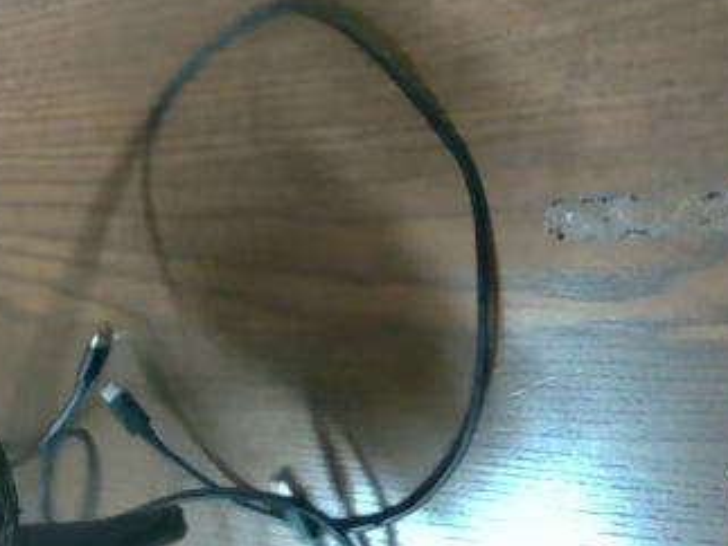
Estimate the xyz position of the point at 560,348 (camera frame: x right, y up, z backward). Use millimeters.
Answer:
(75, -29, -285)

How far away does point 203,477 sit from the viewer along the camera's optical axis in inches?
14.25

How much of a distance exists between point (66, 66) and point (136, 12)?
52 mm

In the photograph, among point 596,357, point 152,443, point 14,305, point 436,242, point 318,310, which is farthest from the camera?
point 14,305

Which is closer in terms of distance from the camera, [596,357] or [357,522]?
[596,357]

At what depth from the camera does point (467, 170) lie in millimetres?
291

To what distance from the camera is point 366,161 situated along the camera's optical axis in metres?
0.309

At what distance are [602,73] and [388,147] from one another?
0.089 m

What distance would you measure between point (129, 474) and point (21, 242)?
13.8 centimetres

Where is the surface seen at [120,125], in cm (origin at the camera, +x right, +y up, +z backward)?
(-12.1, 7.4, -36.0)

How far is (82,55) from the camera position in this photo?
14.36 inches

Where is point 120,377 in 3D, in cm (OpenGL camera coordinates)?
(-12.5, -5.3, -37.7)

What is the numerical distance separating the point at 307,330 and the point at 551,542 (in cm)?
13.2

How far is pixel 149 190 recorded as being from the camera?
35.6 centimetres

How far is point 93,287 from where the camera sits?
37.8cm

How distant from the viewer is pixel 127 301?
369 mm

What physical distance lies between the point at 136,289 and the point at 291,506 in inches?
5.11

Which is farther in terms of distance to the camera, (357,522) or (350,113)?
(357,522)

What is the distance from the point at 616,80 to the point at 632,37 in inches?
0.63

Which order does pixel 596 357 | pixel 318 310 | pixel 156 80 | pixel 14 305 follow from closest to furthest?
pixel 596 357 → pixel 318 310 → pixel 156 80 → pixel 14 305

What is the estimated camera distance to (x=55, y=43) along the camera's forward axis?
372 mm

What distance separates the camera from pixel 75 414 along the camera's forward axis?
0.393 metres

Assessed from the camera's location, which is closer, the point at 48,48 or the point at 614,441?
the point at 614,441
